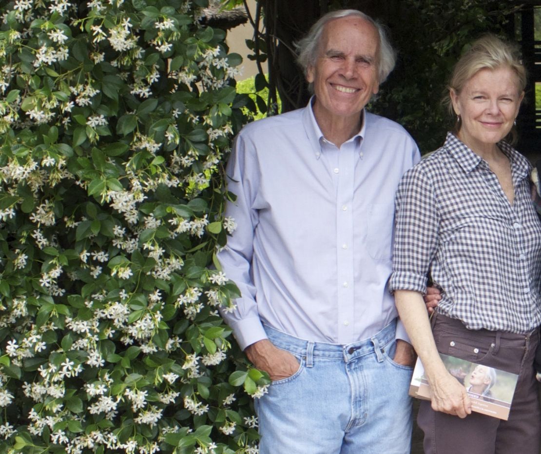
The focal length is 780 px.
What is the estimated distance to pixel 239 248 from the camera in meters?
2.48

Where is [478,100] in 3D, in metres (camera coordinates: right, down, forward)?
(0.66, -0.40, 2.45)

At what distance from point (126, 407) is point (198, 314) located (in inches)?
12.9

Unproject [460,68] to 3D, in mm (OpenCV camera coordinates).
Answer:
(619, -517, 2523)

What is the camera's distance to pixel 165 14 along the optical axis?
198cm

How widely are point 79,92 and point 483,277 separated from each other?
129 centimetres

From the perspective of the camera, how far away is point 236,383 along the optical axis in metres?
2.32

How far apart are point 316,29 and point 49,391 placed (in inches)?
57.3

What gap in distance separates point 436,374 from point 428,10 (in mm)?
2870

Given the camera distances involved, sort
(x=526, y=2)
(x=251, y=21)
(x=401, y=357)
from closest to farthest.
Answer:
(x=401, y=357)
(x=251, y=21)
(x=526, y=2)

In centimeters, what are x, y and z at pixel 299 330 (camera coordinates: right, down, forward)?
(9, 32, 243)

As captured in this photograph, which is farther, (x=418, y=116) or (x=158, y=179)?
(x=418, y=116)

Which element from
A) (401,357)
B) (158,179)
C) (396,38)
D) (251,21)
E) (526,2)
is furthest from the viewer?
(526,2)

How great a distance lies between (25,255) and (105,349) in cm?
34

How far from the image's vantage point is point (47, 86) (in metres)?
1.97

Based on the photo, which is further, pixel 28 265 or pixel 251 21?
pixel 251 21

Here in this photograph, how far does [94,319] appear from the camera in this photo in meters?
2.09

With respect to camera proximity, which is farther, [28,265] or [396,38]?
[396,38]

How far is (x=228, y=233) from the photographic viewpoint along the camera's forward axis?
2.42 m

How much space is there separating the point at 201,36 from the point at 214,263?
665 mm

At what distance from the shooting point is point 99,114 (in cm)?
204

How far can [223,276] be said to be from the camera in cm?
221

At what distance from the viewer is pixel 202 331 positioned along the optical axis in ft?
7.21
